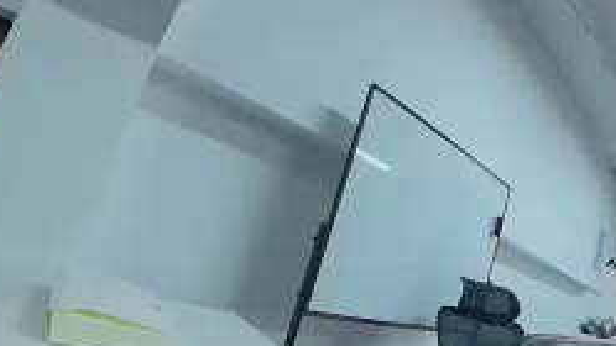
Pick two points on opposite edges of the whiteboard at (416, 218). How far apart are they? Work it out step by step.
Physical span ≈ 84.0 cm
Endpoints: (387, 322), (440, 137)
Span in pixels = sqrt((440 - 387)^2 + (322 - 137)^2) = 192 px
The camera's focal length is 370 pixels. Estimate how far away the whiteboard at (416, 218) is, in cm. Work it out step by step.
Distance = focal length * physical span / span in pixels = 370 * 84.0 / 192 = 161.9 cm
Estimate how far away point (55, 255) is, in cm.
84.4
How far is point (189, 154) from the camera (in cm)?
122.9
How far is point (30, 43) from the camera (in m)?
0.74
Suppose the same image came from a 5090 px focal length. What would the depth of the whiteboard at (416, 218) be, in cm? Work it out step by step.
Distance = focal length * physical span / span in pixels = 5090 * 84.0 / 192 = 2226.9 cm
